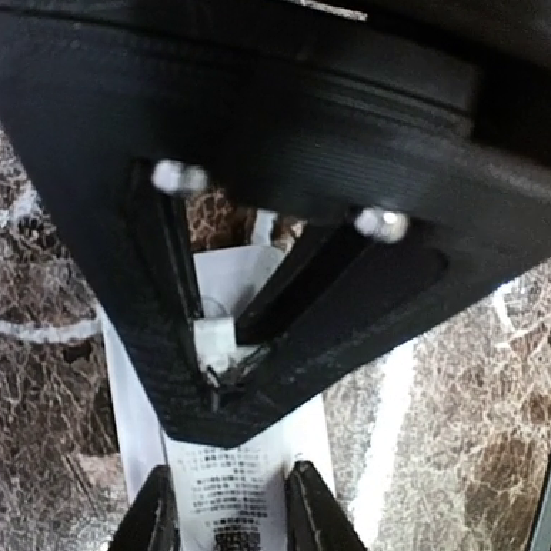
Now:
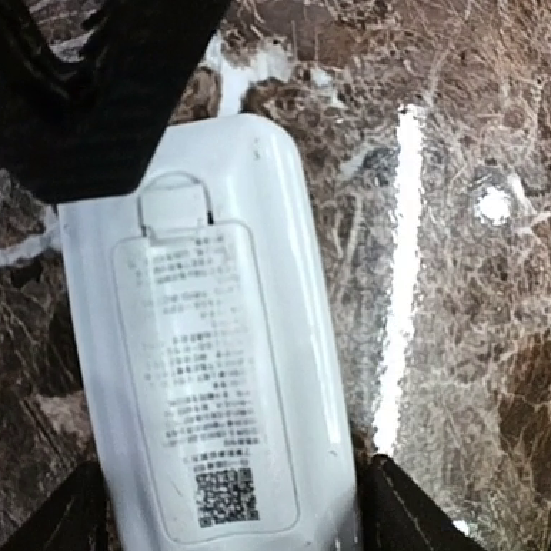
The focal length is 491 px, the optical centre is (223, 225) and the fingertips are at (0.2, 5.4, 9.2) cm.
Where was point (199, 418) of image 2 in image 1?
[220, 493]
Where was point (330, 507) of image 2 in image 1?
out of view
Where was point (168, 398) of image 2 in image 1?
[196, 478]
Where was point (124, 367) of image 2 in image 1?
[160, 446]
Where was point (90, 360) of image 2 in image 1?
[132, 435]
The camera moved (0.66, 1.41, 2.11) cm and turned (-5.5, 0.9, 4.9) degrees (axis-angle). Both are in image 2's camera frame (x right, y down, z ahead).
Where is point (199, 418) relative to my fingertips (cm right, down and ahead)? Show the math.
Same point in image 1: (220, 493)
Lens distortion: too large to triangulate
Depth by eye: about 7.9 cm
Right of the camera: about -0.4 cm
Down from the camera: about 3.3 cm
Offset = (right, down, depth) - fingertips = (-0.4, 3.3, 7.9) - (0.2, 5.4, 9.2) = (-0.6, -2.1, -1.3) cm
Would the fingertips close on that exact spot? no
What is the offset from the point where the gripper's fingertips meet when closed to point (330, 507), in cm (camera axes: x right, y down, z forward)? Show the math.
Same point in image 1: out of view, so can't triangulate
Depth by eye: about 7.9 cm
Right of the camera: about 2.0 cm
Down from the camera: about 5.2 cm
Offset = (right, down, depth) - fingertips = (2.0, 5.2, 7.9) - (0.2, 5.4, 9.2) = (1.8, -0.2, -1.3) cm
Would the fingertips close on that exact spot? yes
